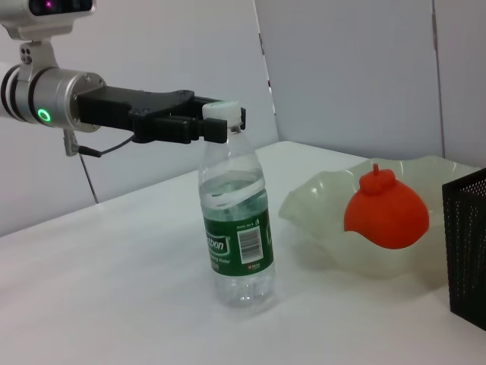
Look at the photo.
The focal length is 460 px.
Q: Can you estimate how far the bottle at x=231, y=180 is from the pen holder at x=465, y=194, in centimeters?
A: around 17.9 cm
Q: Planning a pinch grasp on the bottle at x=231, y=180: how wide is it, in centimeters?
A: around 5.9 cm
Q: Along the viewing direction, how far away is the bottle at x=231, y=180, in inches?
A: around 15.4 in
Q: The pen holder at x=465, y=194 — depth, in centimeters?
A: around 32.3 cm
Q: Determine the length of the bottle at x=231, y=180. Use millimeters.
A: around 183 mm
